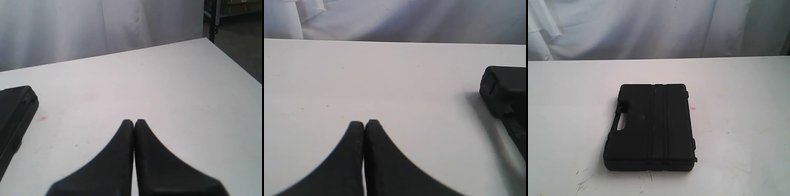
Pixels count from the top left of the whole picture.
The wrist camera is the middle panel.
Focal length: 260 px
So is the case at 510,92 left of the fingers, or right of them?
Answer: right
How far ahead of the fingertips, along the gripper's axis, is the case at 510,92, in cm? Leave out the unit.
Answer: 25.5
